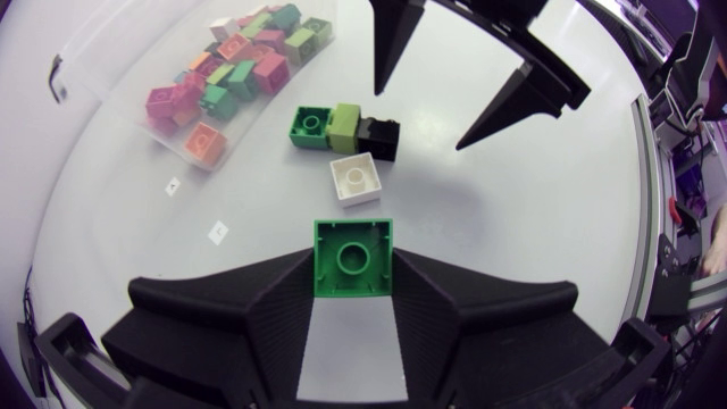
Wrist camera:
- measured depth of the point at [487, 272]: 18 cm
- measured depth of the point at [546, 191]: 20 cm
- measured depth of the point at [537, 128]: 22 cm
- measured depth of the point at [285, 382]: 6 cm
